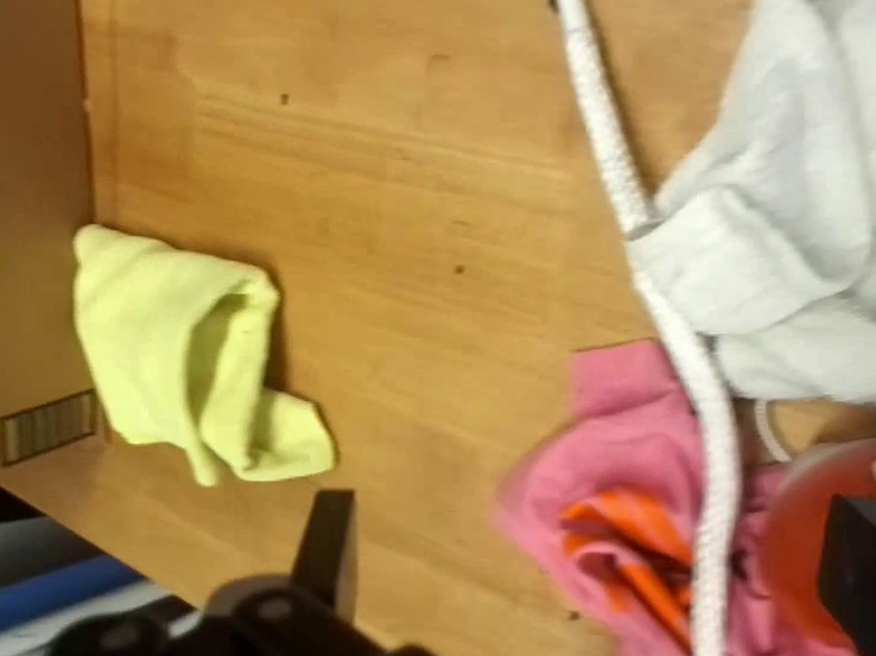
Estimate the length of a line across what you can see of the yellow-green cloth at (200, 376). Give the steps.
Actual size ≈ 16.4 cm
Endpoints: (150, 238), (236, 474)
Apparent size = sqrt((236 - 150)^2 + (474 - 238)^2) = 251 px
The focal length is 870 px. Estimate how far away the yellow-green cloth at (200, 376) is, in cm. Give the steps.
Depth = focal length * actual size / apparent size = 870 * 16.4 / 251 = 56.8 cm
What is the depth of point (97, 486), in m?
0.70
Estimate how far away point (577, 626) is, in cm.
48.2
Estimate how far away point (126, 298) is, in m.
0.56
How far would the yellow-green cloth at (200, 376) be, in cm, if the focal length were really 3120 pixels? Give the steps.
Depth = focal length * actual size / apparent size = 3120 * 16.4 / 251 = 203.9 cm
